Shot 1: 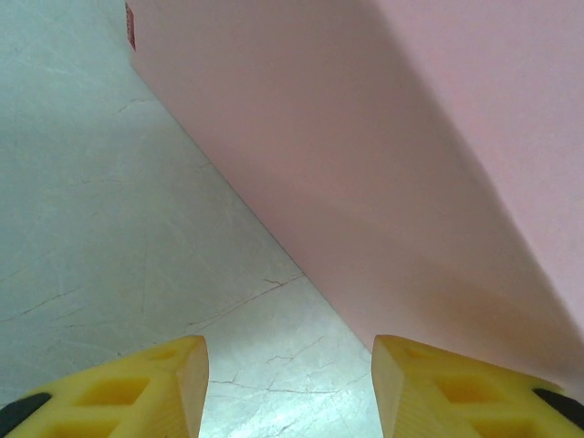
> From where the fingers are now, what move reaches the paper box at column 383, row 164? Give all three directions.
Looks like 0.6 inches to the right, 2.1 inches up and 0.3 inches back.
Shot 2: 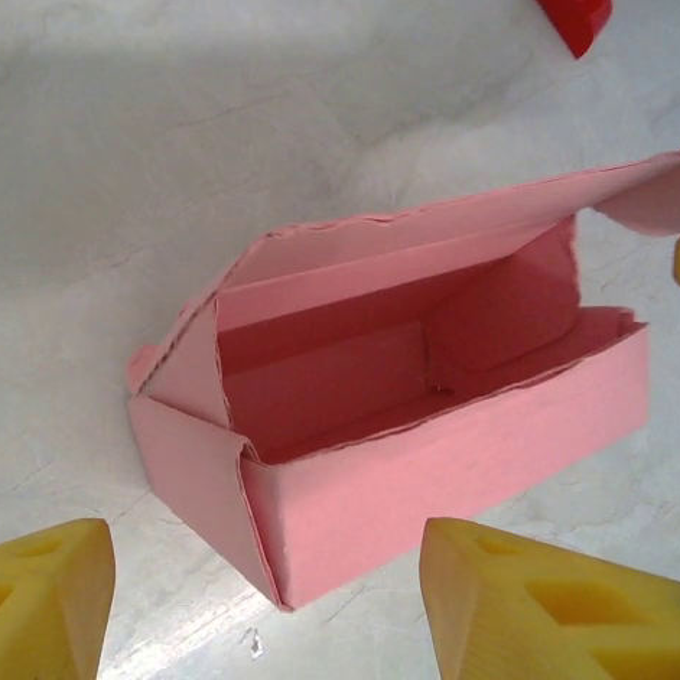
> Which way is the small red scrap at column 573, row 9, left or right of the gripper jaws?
Right for the small red scrap at column 573, row 9.
